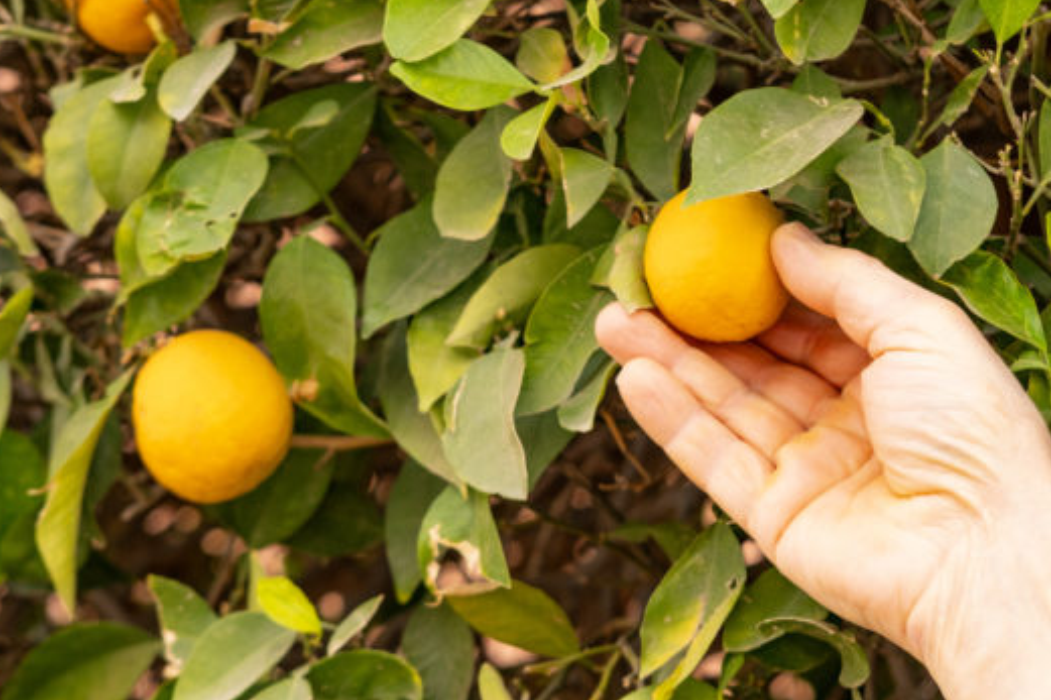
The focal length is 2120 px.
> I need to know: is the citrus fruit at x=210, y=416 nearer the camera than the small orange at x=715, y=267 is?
No.
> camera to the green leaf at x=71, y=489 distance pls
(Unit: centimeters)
87.3 cm.
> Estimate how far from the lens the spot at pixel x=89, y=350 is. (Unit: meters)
0.955 m.
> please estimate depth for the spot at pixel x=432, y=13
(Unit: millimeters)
747 mm.
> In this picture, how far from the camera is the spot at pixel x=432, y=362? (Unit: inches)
31.4 in.
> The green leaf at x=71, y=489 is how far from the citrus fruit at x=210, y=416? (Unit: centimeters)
8.3 cm.
